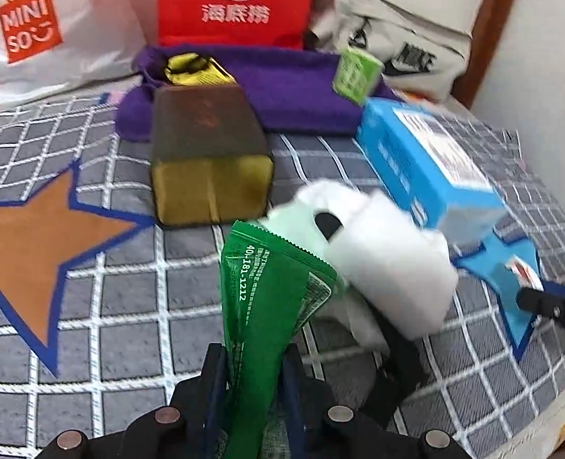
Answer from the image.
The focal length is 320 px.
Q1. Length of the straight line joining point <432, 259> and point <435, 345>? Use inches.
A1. around 2.7 in

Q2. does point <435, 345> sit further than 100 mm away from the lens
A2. yes

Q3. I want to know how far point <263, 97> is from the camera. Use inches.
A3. around 15.0 in

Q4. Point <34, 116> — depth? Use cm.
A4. around 29.8 cm

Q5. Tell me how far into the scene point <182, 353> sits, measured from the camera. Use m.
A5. around 0.162 m

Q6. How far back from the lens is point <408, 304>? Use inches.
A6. around 6.6 in

